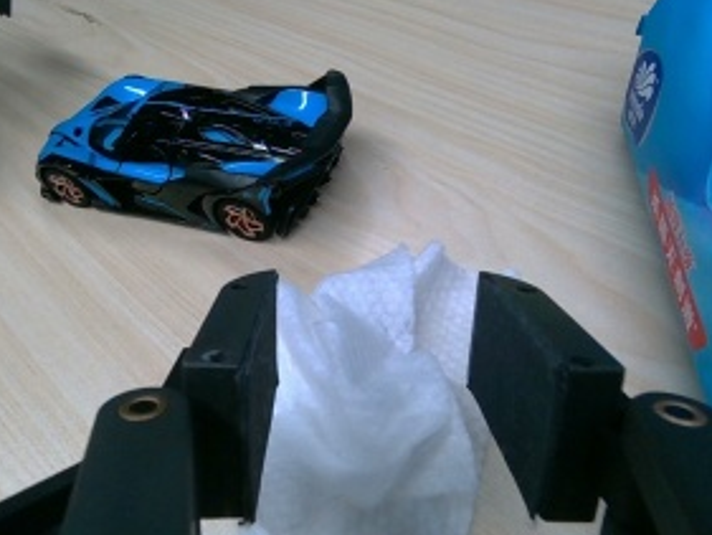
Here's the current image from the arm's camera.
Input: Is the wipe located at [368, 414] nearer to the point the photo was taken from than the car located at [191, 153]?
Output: Yes
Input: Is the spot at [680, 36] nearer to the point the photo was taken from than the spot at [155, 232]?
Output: Yes
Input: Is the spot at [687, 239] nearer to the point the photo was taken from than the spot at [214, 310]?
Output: No
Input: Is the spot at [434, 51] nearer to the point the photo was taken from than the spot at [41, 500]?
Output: No
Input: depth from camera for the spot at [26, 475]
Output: 163 mm
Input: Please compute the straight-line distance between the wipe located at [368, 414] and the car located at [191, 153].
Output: 121 mm
